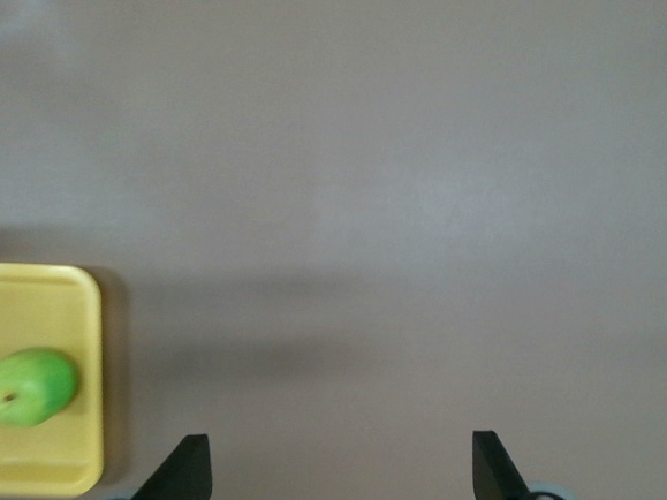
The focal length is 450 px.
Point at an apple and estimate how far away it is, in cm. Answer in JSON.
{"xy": [33, 388], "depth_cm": 45.7}
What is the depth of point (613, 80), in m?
0.486
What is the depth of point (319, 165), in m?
0.497
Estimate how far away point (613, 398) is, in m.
0.523
